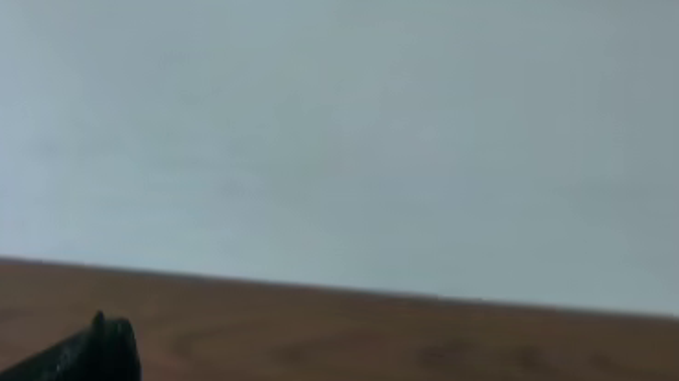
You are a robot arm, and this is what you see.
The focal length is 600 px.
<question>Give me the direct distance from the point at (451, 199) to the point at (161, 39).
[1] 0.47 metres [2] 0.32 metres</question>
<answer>[2]</answer>
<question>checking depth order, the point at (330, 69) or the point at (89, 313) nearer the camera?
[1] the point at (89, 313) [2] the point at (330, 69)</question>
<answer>[2]</answer>
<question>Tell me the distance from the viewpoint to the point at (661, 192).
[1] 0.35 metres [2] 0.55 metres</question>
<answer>[2]</answer>
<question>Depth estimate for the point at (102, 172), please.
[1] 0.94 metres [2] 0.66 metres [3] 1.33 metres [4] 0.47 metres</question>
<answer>[2]</answer>
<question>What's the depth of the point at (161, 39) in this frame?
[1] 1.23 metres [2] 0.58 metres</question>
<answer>[2]</answer>
